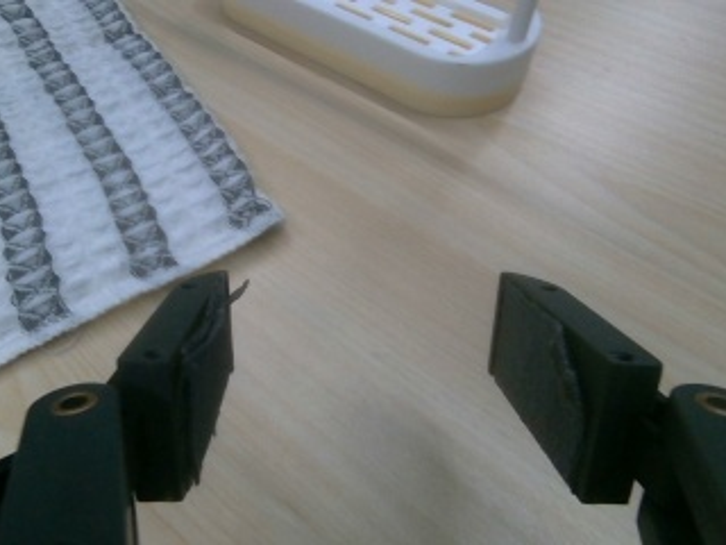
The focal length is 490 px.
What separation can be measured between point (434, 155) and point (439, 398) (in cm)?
9.6

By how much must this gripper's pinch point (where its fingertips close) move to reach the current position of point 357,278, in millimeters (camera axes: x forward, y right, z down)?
(48, 0, -5)

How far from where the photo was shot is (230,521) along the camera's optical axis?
0.393 feet

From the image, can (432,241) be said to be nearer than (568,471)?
No

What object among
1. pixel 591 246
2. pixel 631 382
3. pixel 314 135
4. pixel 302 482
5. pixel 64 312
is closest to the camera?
pixel 631 382

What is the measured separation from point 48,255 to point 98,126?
0.07m

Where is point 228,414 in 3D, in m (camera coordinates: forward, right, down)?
(0.134, -0.038, 0.039)

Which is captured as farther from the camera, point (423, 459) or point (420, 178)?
point (420, 178)

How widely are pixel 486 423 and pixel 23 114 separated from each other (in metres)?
0.22

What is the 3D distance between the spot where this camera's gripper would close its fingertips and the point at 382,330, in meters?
0.04

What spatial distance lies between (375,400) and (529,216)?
87mm

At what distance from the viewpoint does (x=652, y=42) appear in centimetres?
24.0

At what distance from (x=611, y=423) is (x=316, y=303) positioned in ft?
0.32

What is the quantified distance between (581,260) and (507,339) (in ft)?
0.28

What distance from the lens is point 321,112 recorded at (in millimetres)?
205

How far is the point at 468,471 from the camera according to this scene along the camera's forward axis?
0.13 meters

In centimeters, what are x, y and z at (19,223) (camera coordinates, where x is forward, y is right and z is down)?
(16.5, -12.3, -1.8)

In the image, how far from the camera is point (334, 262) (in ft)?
0.54

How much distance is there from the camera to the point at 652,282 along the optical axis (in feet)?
0.54

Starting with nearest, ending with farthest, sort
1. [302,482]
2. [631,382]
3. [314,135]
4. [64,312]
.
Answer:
[631,382] < [302,482] < [64,312] < [314,135]

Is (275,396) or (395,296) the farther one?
(395,296)

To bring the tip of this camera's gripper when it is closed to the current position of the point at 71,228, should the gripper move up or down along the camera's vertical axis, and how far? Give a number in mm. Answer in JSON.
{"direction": "up", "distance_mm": 22}

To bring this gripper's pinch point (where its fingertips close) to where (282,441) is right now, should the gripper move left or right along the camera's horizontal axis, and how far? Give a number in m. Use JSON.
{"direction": "left", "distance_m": 0.020}

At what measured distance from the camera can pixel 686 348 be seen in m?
0.15

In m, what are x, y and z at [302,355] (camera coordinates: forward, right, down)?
(0.145, -0.018, 0.025)

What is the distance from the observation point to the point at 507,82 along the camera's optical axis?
0.656ft

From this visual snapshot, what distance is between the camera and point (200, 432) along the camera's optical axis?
0.241ft
